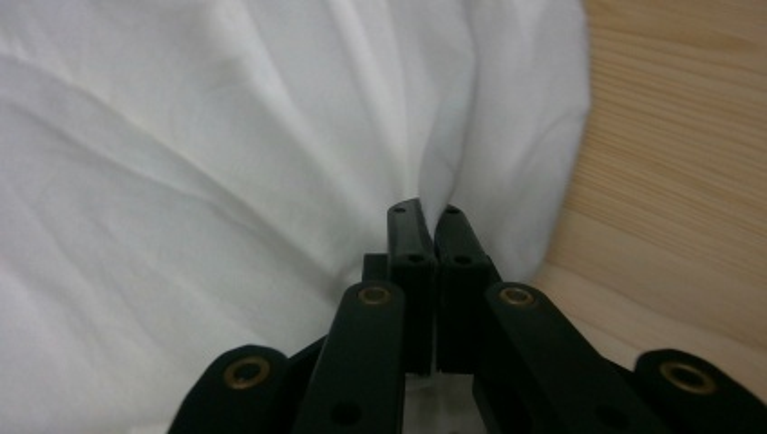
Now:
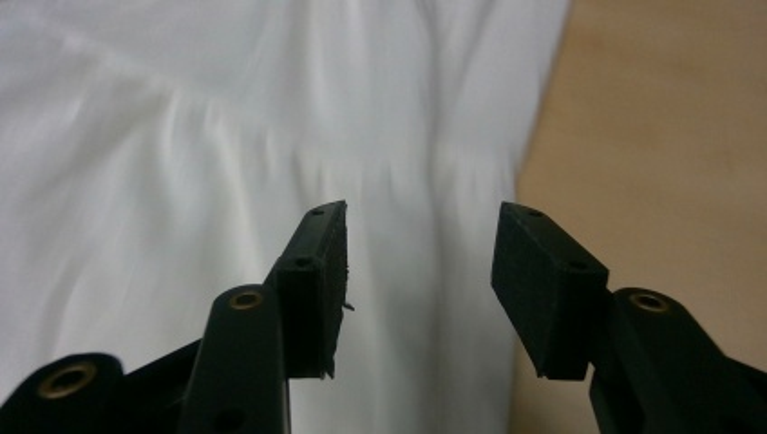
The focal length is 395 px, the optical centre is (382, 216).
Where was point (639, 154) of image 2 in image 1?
[723, 70]
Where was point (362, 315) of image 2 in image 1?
hidden
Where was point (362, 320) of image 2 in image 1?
hidden
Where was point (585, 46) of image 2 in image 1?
out of view
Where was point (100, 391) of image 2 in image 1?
on the gripper
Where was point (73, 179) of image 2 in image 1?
out of view
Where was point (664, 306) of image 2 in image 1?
on the gripper
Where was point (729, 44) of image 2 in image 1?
out of view
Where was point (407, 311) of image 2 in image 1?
hidden
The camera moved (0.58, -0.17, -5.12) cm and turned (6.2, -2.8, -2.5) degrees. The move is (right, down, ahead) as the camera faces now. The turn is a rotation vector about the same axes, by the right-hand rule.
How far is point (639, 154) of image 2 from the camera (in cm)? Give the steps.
In image 1: (723, 70)
Lens distortion: small
Without the rotation = (723, 70) rotated by (-6.2, 2.8, 2.5) degrees = (752, 127)
Disparity in x = 752 - 639 = 113 px
Pixels from centre = 752 - 382 = 370 px
Depth = (focal length * move right - pixels from centre * move ahead) / disparity = (395 * 0.58 - 370 * (-5.12)) / 113 = (229.1 - (-1894.4)) / 113 = 2123.5 / 113 = 18.8 cm
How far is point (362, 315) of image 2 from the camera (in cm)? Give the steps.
In image 1: hidden, so can't triangulate
Depth ≈ 16.5 cm
